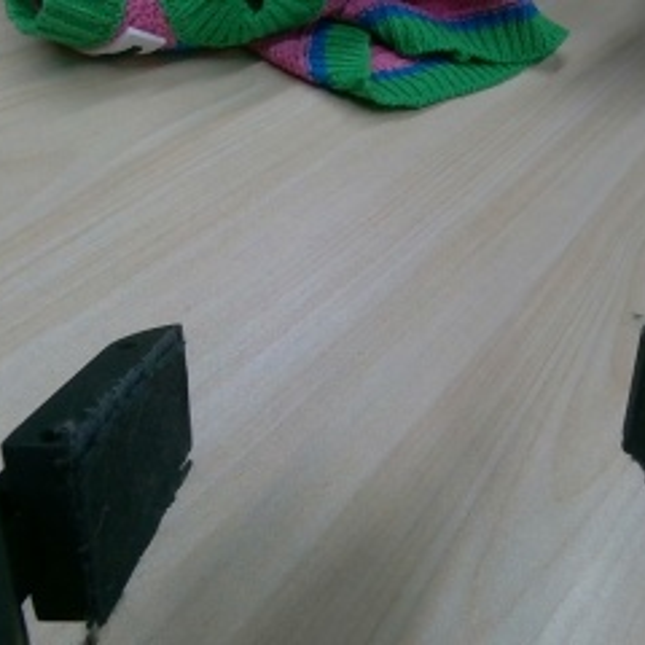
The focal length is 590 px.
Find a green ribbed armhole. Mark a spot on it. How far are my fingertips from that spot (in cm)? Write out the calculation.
Where the fingertips would meet: pixel (407, 361), depth ≈ 11.4 cm
Green ribbed armhole: pixel (90, 25), depth ≈ 18.1 cm
Forward = object depth - fingertip depth = 18.1 - 11.4 = 6.7 cm
Right of the fingertips ≈ -9.3 cm
Down from the fingertips ≈ -10.1 cm
Distance = √(forward² + right² + down²) = √(6.7² + (-9.3)² + (-10.1)²) = 15.3 cm
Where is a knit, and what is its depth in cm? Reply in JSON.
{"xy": [393, 52], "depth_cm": 23.5}
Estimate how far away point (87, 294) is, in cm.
15.1
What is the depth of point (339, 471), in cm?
13.8
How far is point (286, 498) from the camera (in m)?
0.132
